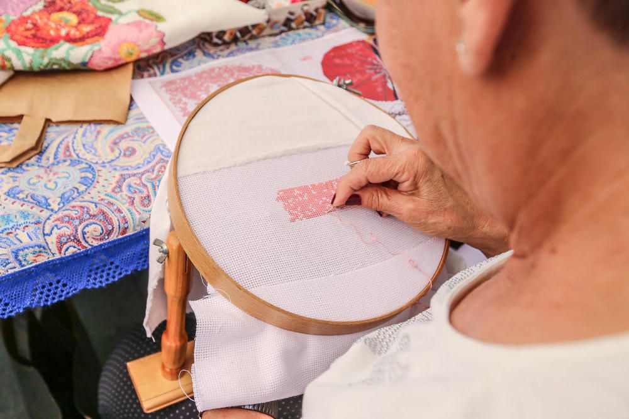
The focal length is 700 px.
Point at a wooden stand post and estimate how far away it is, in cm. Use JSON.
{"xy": [173, 340], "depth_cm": 60.8}
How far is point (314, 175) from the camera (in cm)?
60.5
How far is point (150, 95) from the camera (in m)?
0.728
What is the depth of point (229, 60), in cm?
79.6
